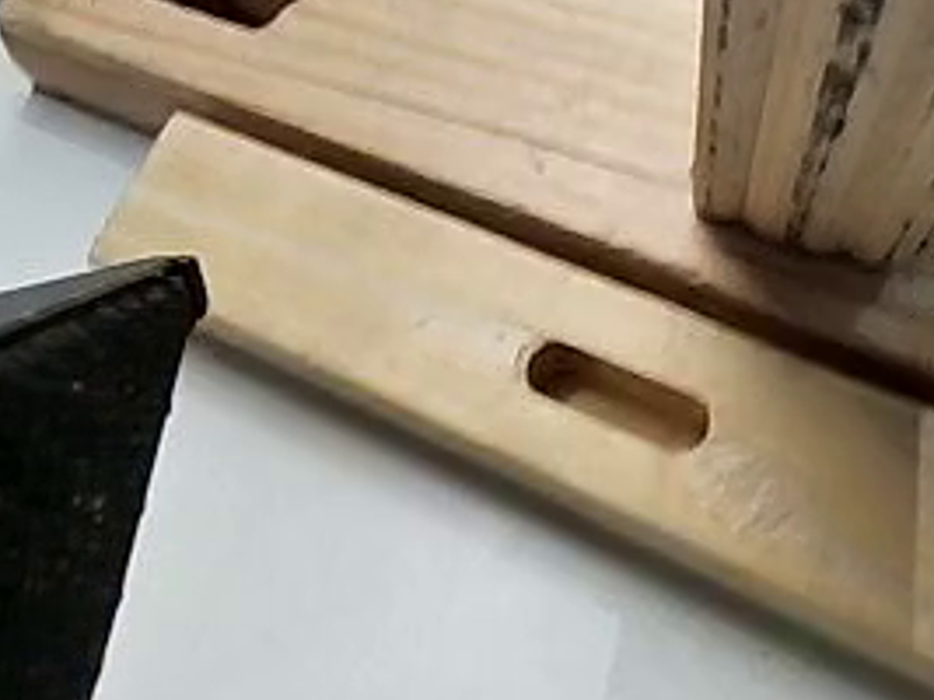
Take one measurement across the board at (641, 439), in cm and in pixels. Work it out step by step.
True span ≈ 3.3 cm
Endpoints: (598, 528), (699, 320)
Span in pixels = sqrt((699 - 598)^2 + (528 - 320)^2) = 231 px
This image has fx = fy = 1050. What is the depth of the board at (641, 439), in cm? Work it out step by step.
Depth = focal length * true span / span in pixels = 1050 * 3.3 / 231 = 15.0 cm
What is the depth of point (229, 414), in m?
0.175
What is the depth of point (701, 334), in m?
0.156
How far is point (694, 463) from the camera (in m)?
0.147
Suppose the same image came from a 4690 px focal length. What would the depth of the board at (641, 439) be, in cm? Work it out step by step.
Depth = focal length * true span / span in pixels = 4690 * 3.3 / 231 = 67.0 cm
